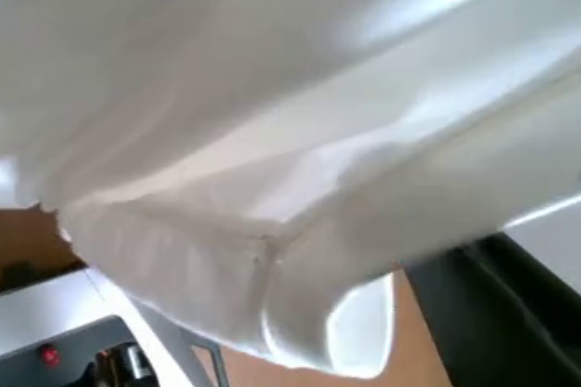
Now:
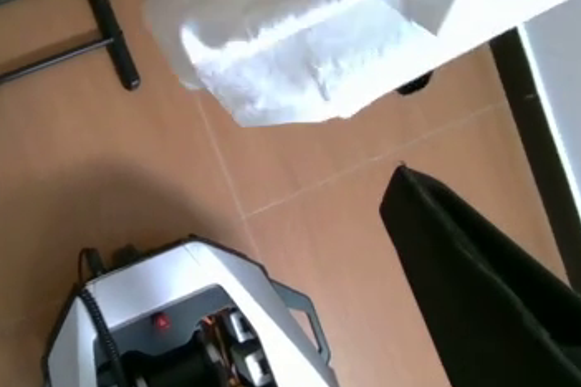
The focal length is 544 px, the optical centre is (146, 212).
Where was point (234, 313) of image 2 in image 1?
[132, 347]
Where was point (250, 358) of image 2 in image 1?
out of view
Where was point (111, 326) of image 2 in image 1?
out of view
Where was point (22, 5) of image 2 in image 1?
out of view
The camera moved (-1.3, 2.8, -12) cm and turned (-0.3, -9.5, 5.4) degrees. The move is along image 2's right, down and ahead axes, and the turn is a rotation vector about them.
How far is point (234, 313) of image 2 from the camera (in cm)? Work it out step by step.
Match in image 1: (132, 347)
Lens distortion: small
Corrected for the turn = (132, 347) rotated by (0.3, 9.5, -5.4) degrees = (235, 342)
Disparity in y = 342 - 313 = 29 px
Pixels from centre = 342 - 212 = 130 px
Depth = (focal length * move down - pixels from centre * move ahead) / disparity = (544 * 2.8 - 130 * (-12)) / 29 = (1523.2 - (-1560)) / 29 = 3083.2 / 29 = 106.3 cm
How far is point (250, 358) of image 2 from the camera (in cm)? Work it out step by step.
Match in image 1: out of view, so can't triangulate
Depth by eye ~ 111.3 cm
